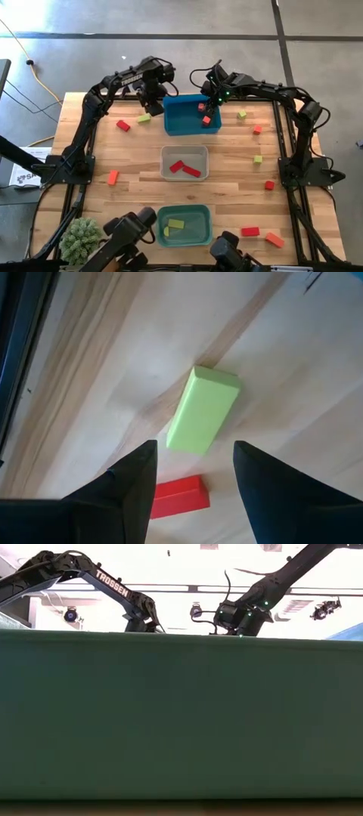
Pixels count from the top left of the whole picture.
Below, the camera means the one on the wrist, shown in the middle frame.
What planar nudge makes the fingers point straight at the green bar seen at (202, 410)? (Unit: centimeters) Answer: You point straight at the green bar seen at (202, 410) after moving 0.5 cm to the right and 0.3 cm up.
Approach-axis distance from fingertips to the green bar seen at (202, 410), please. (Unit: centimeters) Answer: The remaining forward travel before the fingers are even with the green bar seen at (202, 410) is 4.7 cm.
